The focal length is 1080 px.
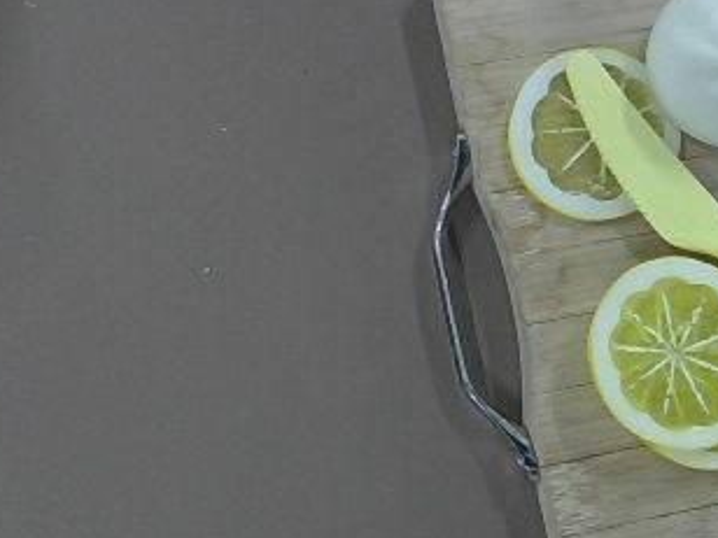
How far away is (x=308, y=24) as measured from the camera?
0.377 m

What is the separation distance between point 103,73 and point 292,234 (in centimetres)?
8.5

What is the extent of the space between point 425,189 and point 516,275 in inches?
1.76

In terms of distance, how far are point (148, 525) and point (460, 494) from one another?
10.0 cm

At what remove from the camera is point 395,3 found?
0.380 metres

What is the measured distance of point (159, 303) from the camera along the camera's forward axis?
360 mm

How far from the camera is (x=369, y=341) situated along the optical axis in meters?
0.361

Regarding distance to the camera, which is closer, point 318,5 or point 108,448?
point 108,448

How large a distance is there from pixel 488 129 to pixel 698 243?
7.8cm

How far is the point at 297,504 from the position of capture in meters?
0.352

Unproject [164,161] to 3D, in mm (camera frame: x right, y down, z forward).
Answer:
(-65, -36, 367)

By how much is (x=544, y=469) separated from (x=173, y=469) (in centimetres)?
11.8

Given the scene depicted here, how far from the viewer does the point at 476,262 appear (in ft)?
1.205

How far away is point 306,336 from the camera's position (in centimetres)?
36.0

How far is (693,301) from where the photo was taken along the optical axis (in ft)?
1.105

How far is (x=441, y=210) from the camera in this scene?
14.29 inches

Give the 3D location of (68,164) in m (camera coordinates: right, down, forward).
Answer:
(-0.097, -0.035, 0.366)

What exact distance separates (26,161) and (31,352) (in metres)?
0.064

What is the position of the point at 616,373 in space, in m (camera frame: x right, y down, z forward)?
(0.079, 0.032, 0.331)

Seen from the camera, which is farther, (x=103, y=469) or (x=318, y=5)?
(x=318, y=5)
